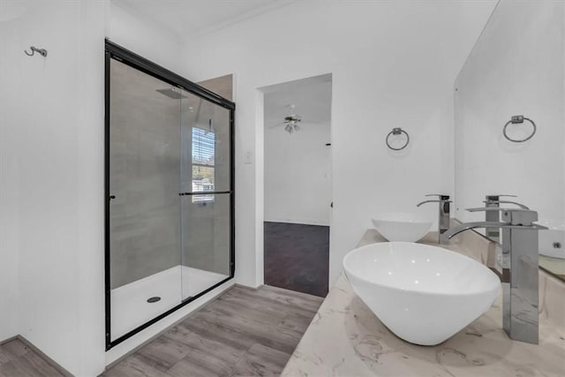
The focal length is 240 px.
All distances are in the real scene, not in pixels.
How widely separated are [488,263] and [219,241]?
231 cm

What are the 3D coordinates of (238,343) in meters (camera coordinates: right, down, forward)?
(-0.31, 1.10, 1.68)

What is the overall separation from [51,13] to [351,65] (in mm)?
2088

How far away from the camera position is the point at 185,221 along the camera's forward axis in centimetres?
250

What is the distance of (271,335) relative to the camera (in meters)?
1.77

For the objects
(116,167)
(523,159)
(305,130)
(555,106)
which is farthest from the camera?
(305,130)

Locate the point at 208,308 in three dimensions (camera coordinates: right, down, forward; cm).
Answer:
(-67, 110, 215)

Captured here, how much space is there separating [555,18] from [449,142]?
1.08 m

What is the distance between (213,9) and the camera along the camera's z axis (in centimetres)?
240

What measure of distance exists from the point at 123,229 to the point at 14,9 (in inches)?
73.4

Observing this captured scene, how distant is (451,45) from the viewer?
1722 millimetres

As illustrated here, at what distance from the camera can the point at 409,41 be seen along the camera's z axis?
72.8 inches

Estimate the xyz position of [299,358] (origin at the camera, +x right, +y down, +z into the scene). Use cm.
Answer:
(4, 36, 51)

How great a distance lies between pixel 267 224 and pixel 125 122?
4482mm

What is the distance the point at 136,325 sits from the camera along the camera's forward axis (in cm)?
165

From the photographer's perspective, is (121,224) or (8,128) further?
(121,224)

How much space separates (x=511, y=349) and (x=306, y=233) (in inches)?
185

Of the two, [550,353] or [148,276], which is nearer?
[550,353]

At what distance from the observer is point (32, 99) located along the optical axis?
1570mm

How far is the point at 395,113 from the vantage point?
1.89 meters

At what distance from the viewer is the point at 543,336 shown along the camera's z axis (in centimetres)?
56

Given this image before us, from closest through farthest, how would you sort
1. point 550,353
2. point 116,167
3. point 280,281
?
point 550,353, point 116,167, point 280,281

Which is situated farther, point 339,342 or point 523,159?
point 523,159
